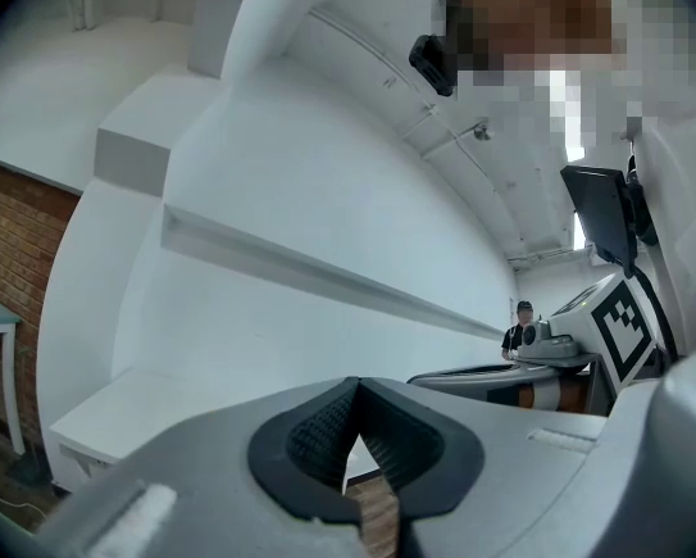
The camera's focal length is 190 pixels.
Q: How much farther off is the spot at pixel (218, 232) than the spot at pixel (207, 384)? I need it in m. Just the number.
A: 0.13
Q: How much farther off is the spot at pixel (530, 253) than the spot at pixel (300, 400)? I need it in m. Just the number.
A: 3.07
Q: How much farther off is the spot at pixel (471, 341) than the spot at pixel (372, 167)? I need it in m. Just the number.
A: 0.79
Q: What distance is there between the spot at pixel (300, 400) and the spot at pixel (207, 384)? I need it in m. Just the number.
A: 1.01
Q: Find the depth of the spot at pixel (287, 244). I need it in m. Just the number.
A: 0.91
